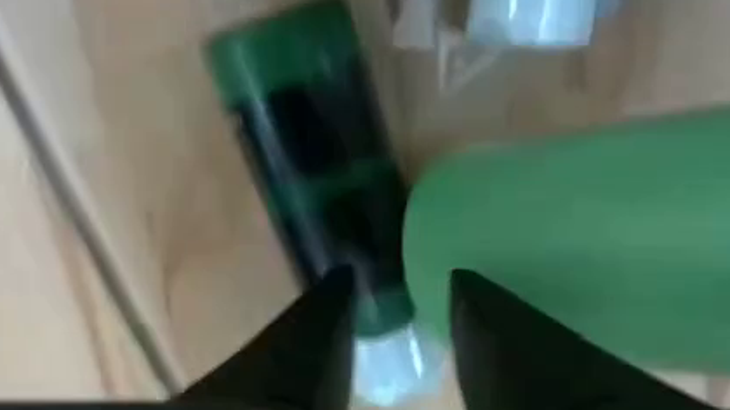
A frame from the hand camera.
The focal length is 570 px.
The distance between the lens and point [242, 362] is 7 centimetres.
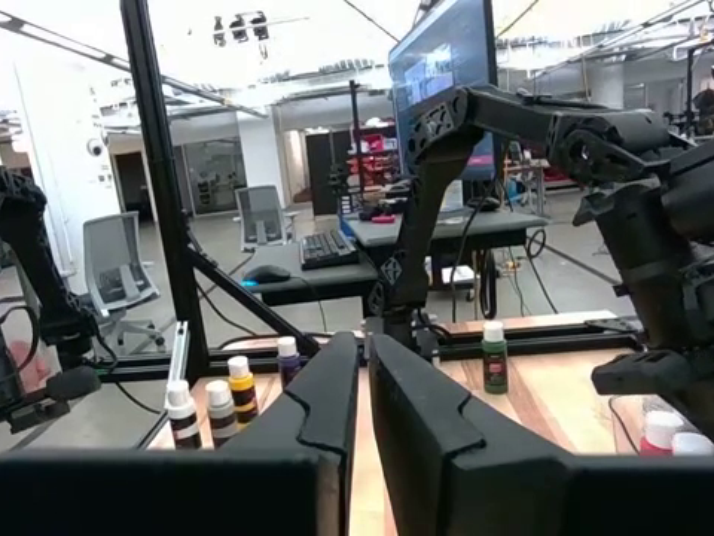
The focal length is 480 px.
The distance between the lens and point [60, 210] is 346 centimetres.
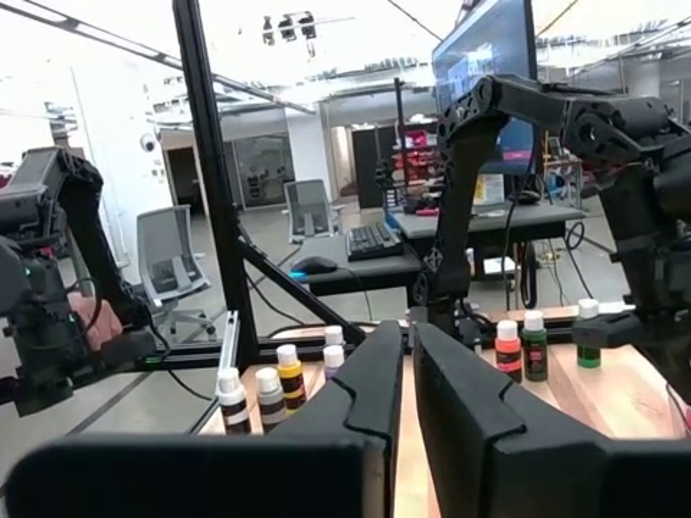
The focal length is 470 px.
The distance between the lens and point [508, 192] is 152 centimetres.
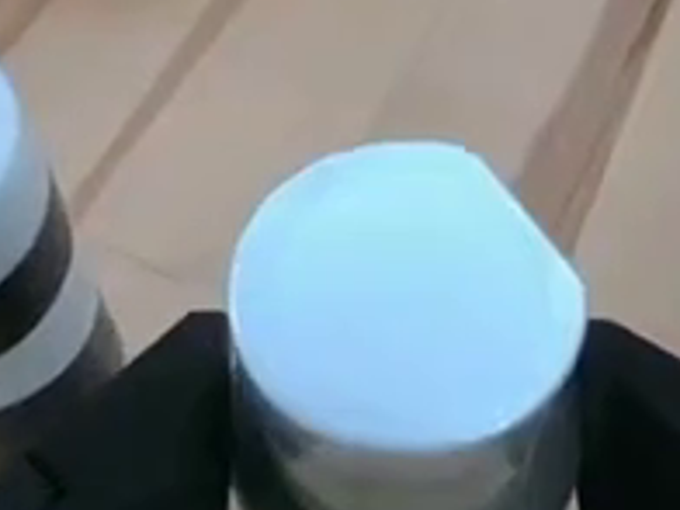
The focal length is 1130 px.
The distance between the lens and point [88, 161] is 22 centimetres.
